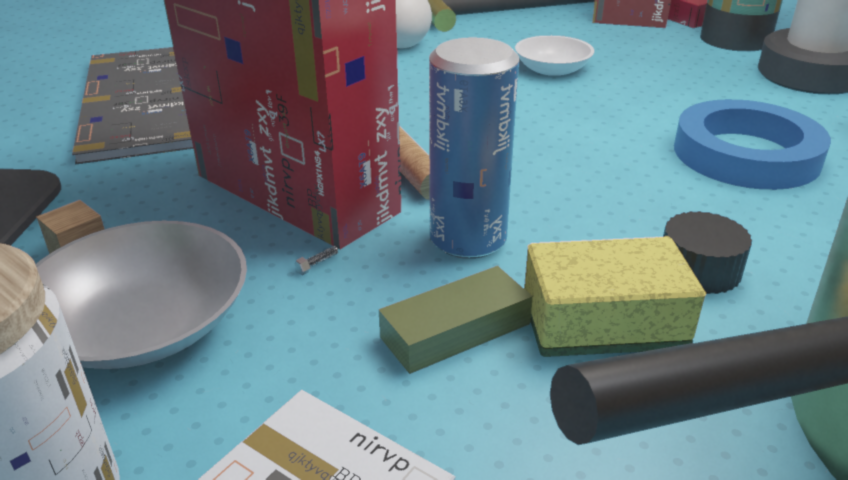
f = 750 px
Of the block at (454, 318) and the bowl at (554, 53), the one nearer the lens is the block.
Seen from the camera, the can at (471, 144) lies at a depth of 0.44 metres.
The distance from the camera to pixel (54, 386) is 0.28 metres.
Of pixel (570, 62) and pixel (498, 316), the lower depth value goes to pixel (498, 316).
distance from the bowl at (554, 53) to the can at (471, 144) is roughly 0.39 metres
